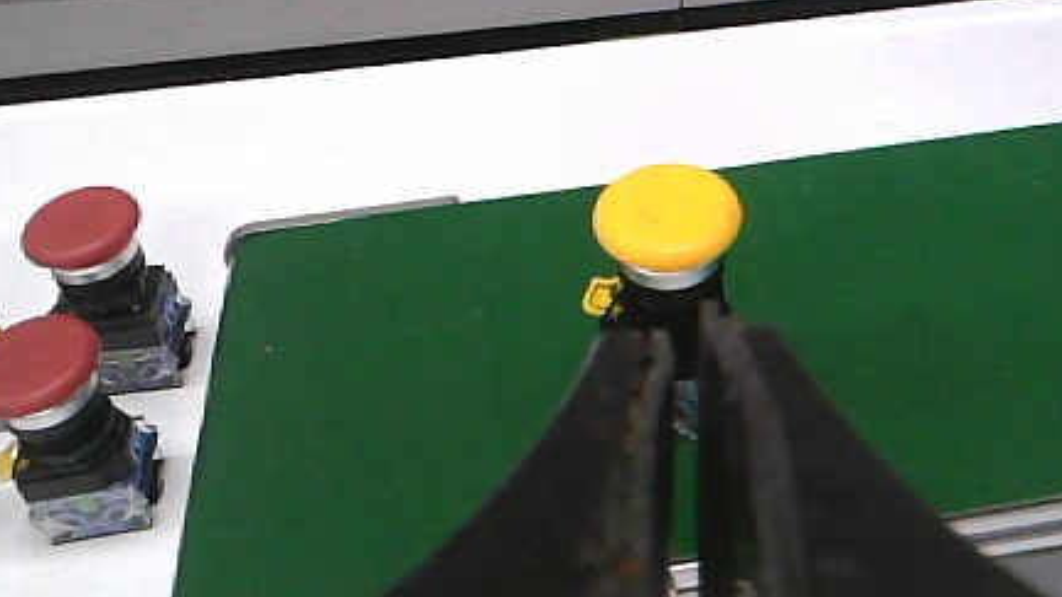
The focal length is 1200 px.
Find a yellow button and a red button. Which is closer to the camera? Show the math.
Yellow button: at (664, 219), depth ≈ 32.6 cm
Red button: at (43, 357), depth ≈ 36.6 cm
Comparison: 32.6 < 36.6
Closer: yellow button
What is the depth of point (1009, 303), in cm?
37.6
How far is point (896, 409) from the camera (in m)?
0.346
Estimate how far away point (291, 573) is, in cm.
31.2
